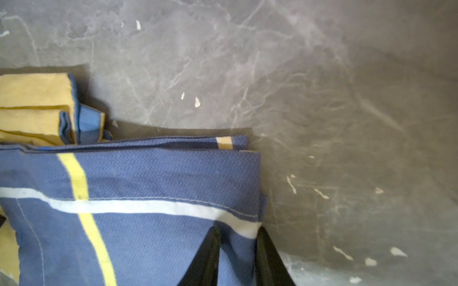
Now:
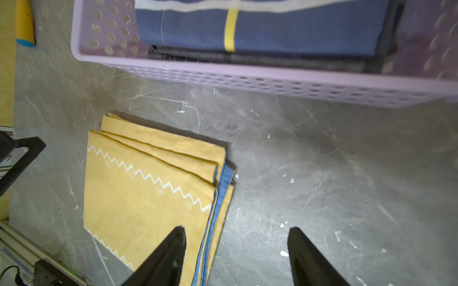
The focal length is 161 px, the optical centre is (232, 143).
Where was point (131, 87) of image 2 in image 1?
out of view
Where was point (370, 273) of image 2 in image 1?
[356, 237]
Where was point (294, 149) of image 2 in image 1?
[185, 33]
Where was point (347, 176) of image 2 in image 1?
[293, 58]
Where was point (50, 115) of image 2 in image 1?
out of view
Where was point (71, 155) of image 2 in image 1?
out of view
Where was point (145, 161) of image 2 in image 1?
out of view
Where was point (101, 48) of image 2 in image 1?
out of view
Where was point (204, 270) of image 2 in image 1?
hidden
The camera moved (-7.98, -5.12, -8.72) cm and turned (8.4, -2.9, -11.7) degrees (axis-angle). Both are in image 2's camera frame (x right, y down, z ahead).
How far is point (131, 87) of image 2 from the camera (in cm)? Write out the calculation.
Match in image 1: out of view, so can't triangulate
Depth: about 26.4 cm
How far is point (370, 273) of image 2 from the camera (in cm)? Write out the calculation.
Match in image 1: (356, 237)
Lens distortion: small, but non-square pixels can throw off triangulation
Depth: about 16.0 cm
